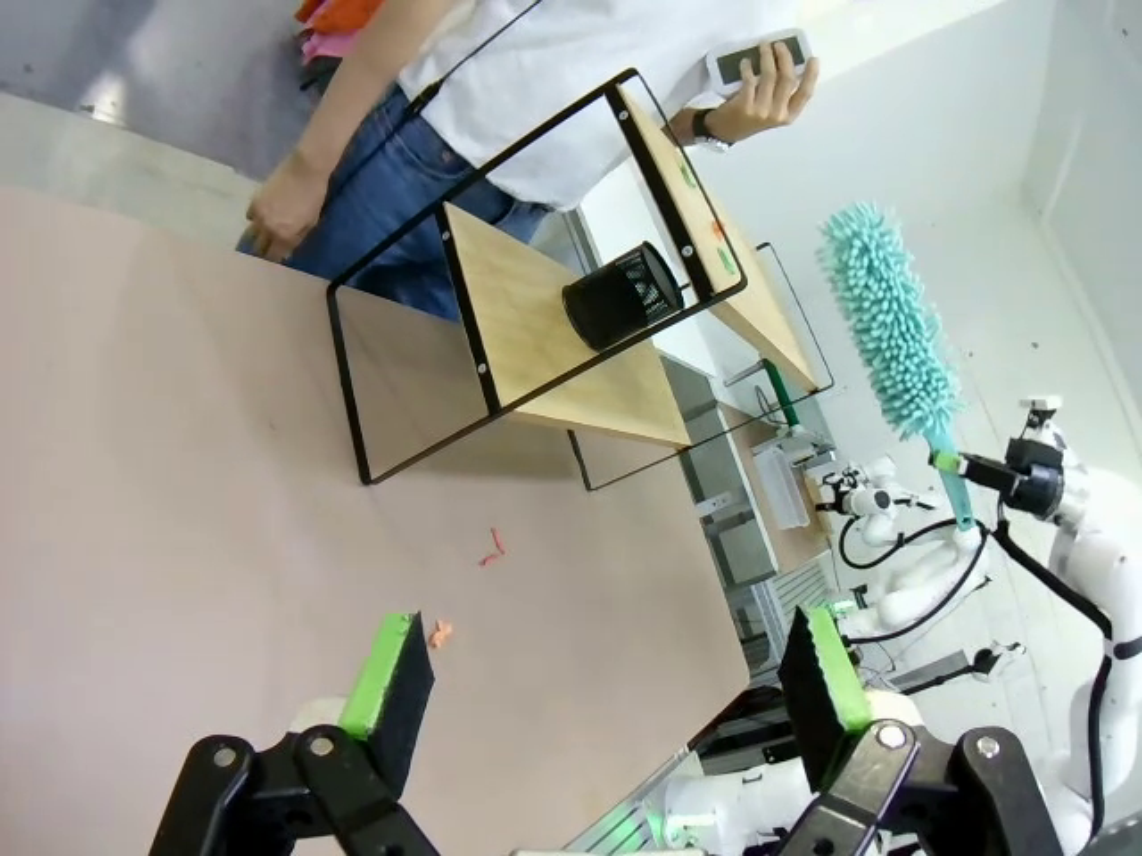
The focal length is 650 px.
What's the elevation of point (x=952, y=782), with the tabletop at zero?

Approx. 40.2 cm.

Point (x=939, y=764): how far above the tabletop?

Approx. 40.0 cm.

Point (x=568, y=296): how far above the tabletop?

Approx. 16.8 cm.

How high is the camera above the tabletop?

Approx. 41.0 cm.

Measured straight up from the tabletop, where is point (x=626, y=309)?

Approx. 21.1 cm.

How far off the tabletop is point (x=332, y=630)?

Approx. 0.0 cm.

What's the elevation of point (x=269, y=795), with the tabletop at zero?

Approx. 30.6 cm.

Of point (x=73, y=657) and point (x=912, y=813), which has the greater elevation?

Point (x=912, y=813).

